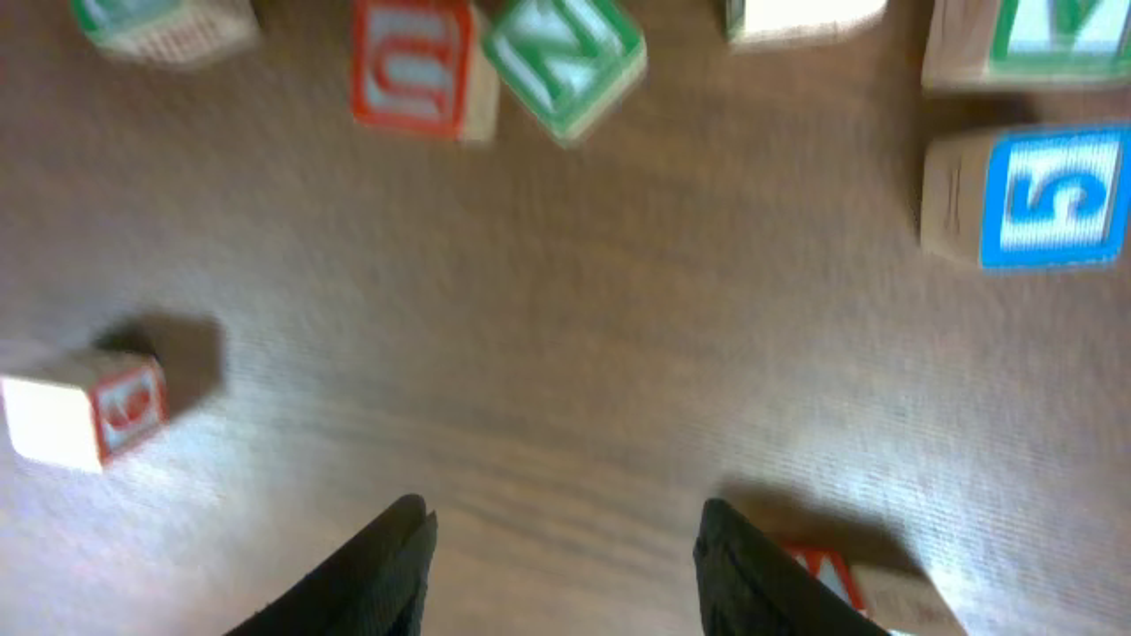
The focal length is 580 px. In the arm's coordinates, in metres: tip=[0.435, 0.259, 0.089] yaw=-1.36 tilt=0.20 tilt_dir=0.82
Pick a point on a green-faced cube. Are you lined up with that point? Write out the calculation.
Green-faced cube: at (159, 32)
Going straight down, the gripper lands at: (595, 348)
Gap right in the picture: about -0.116 m
Gap up in the picture: about 0.091 m
Picture right, in the arm's axes = (cos(yaw), sin(yaw)) = (cos(-1.36), sin(-1.36)) = (0.209, -0.978)
Picture up, in the arm's axes = (-sin(yaw), cos(yaw)) = (0.978, 0.209)
Move = gap right * picture right + gap up * picture up = -0.116 * (0.209, -0.978) + 0.091 * (0.978, 0.209) = (0.065, 0.132) m
Goal = tip + move = (0.435, 0.259) + (0.065, 0.132) = (0.500, 0.391) m
Distance to move = sqrt(0.065^2 + 0.132^2) = 0.147 m
Lined up (within 0.02 m)? 0.147 >= 0.02, so no
